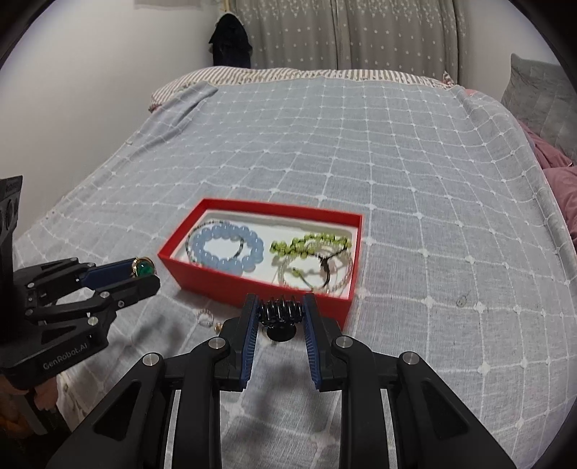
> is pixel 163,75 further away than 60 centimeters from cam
yes
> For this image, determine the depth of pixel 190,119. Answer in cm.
73.1 centimeters
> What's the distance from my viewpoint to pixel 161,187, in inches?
16.4 inches
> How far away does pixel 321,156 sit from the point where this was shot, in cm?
42.5 centimeters
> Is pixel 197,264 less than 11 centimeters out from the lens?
no
